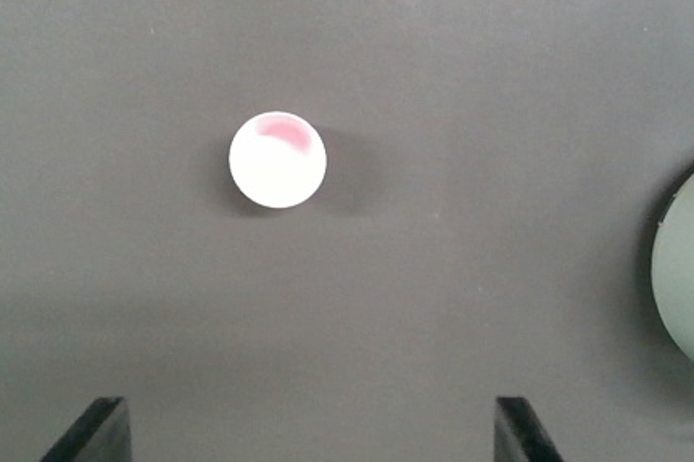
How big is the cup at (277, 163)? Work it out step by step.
Real size ≈ 7.9 cm
Endpoints: (277, 111), (277, 208)
Size in the image = 208 - 111 = 97 px
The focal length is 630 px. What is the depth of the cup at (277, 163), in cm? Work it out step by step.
Depth = focal length * real size / size in the image = 630 * 7.9 / 97 = 51.3 cm
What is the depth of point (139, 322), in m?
0.59
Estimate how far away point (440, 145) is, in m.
0.58
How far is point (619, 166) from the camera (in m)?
0.60
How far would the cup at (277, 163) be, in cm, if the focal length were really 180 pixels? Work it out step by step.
Depth = focal length * real size / size in the image = 180 * 7.9 / 97 = 14.7 cm
